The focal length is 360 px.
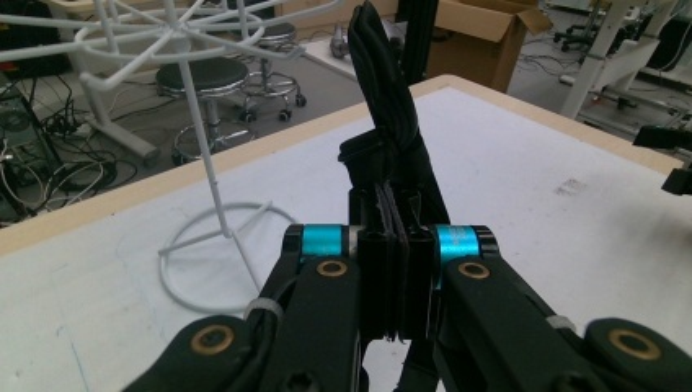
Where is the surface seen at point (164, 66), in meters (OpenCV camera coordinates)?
(-0.662, -0.472, 1.279)

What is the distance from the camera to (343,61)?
254.0 centimetres

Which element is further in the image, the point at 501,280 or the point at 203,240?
the point at 203,240

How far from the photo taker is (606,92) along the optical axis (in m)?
2.268

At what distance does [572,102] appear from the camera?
6.113 ft

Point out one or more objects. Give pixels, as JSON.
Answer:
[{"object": "bow tie", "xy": [390, 115]}, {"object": "white wire rack", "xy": [196, 123]}]

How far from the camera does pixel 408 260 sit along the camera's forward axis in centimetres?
8.4

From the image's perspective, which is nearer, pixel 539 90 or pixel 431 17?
pixel 431 17

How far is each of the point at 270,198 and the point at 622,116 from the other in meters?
2.487

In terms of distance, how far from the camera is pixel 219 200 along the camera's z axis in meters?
0.289

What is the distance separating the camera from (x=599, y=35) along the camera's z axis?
1.689 metres

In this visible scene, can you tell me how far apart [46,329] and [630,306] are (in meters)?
0.491

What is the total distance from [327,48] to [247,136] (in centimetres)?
137.5

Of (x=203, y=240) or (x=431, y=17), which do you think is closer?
(x=203, y=240)

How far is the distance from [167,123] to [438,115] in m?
1.639

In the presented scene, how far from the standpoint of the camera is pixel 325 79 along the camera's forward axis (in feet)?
7.837

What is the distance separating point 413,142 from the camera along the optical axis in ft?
0.381

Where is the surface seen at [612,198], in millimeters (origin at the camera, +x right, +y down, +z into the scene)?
(334, 3, 440)
